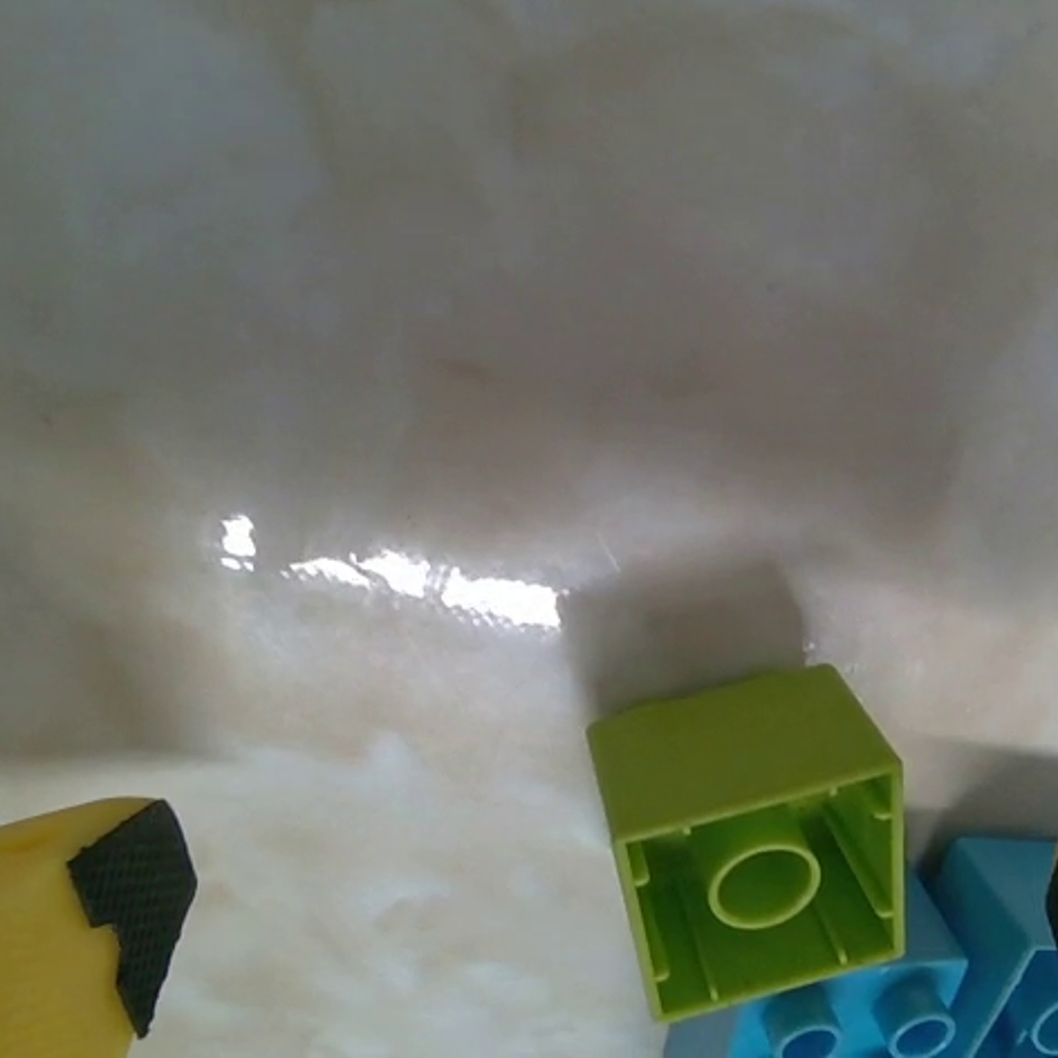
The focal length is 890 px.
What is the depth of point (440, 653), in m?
0.104
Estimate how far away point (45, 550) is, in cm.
9.1
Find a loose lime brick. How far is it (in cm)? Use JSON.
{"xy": [758, 843], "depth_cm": 9.9}
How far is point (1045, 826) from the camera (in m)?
0.137
